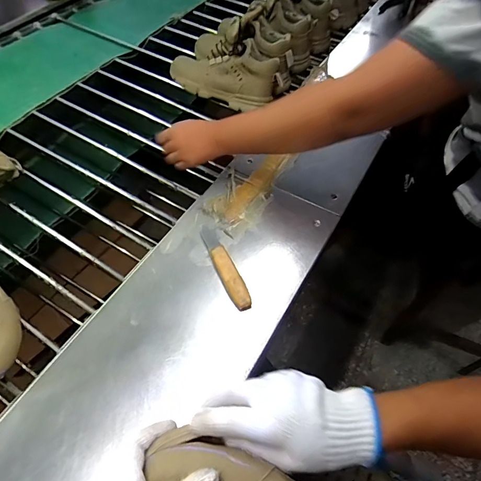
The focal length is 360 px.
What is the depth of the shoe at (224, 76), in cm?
82.5
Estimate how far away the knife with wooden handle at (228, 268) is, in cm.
56.6
